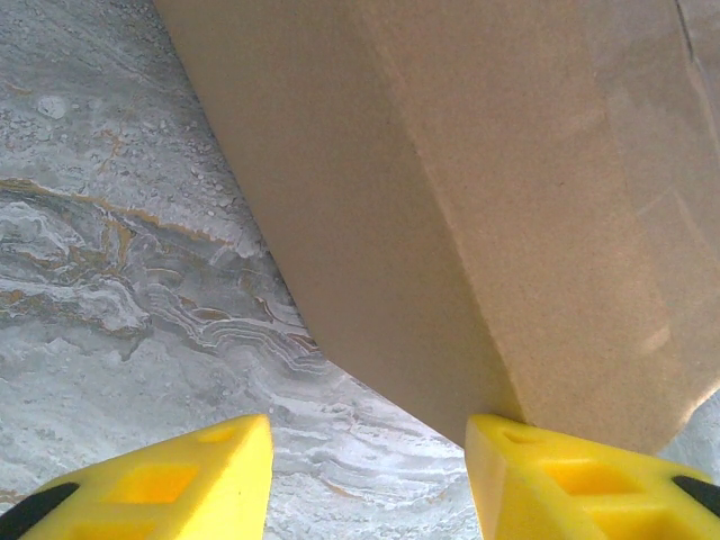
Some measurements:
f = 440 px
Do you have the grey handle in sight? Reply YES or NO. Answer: NO
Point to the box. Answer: (450, 169)
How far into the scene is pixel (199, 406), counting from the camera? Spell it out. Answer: Two hundred twelve millimetres
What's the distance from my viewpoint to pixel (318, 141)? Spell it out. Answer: One hundred thirteen millimetres
